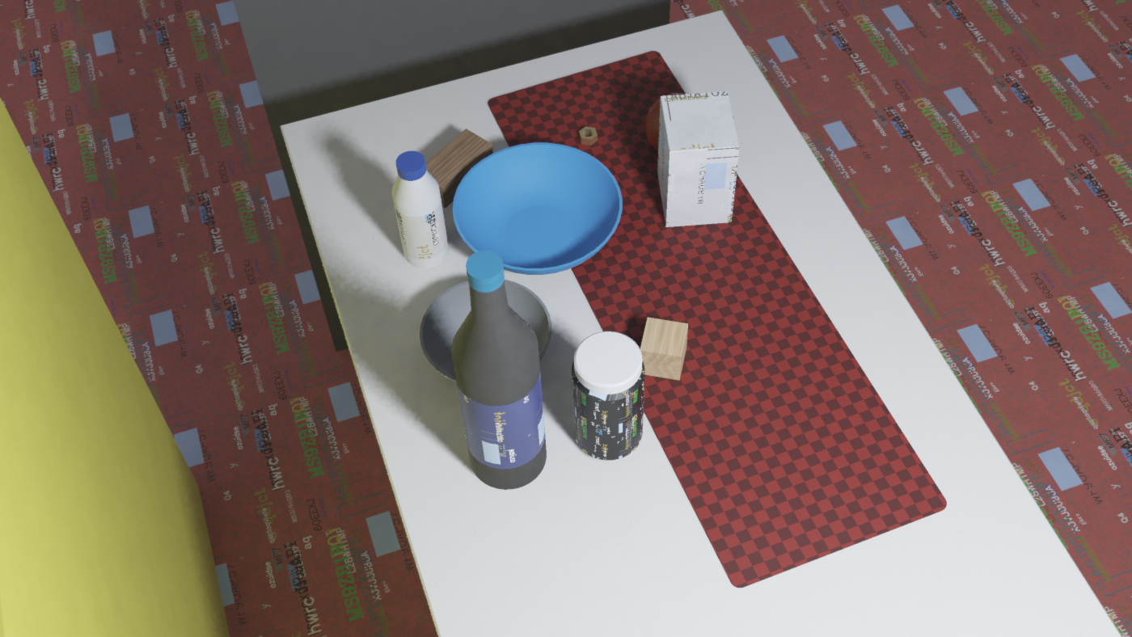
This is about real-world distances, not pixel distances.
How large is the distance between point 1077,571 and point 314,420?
51.82 inches

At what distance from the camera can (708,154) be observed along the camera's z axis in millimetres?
1386

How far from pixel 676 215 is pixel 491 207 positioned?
206 mm

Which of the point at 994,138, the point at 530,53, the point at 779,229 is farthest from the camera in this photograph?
the point at 994,138

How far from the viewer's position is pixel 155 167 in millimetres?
2544

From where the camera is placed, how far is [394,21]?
177.1 cm

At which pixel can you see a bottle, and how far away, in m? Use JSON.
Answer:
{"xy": [419, 212], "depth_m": 1.380}

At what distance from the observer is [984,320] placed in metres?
2.28

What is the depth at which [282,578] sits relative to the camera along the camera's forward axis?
2.03 m

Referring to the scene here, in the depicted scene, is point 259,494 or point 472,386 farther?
point 259,494

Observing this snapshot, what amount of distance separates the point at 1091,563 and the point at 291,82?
136.7cm

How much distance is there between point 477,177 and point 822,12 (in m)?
1.50

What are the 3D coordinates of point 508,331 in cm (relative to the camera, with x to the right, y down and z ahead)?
(-4.8, 1.1, 112.0)

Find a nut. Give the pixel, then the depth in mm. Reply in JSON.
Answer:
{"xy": [588, 139], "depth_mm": 1546}

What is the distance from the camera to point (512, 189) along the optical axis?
58.97 inches

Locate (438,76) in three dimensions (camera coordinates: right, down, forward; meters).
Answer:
(-0.179, -0.341, 1.872)

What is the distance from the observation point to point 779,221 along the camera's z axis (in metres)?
1.48

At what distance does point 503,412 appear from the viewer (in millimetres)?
1177

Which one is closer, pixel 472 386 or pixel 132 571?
pixel 472 386
